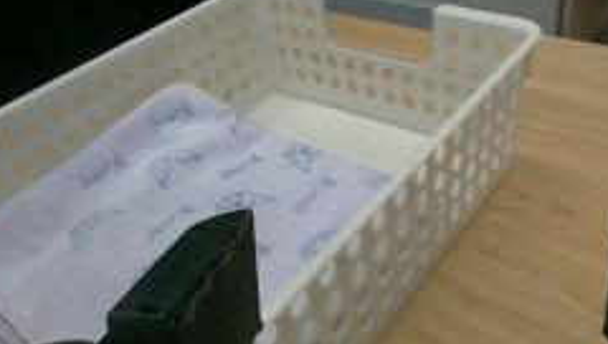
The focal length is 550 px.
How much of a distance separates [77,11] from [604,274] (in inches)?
42.27

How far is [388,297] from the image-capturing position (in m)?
0.224

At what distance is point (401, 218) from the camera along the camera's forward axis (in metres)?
0.205

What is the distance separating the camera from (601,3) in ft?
4.793

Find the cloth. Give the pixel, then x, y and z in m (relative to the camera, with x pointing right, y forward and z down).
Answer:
(165,198), at (-0.070, 0.299, 0.014)

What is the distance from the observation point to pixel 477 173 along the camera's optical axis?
0.258m

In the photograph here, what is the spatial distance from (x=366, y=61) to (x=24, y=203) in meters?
0.205

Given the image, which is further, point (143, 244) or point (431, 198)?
point (143, 244)

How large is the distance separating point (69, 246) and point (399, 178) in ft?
0.582

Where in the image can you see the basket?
(447, 160)

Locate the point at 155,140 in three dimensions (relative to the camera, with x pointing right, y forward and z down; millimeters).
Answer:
(-82, 330, -17)

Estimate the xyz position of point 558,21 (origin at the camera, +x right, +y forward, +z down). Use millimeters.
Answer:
(628, 1305, -374)

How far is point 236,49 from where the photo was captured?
0.388 metres

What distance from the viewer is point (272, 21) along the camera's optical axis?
389 millimetres

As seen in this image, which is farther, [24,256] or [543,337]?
[24,256]

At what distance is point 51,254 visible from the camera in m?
0.286

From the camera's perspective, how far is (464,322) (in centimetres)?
23.4

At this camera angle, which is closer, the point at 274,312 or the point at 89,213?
the point at 274,312

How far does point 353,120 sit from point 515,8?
3.817 feet
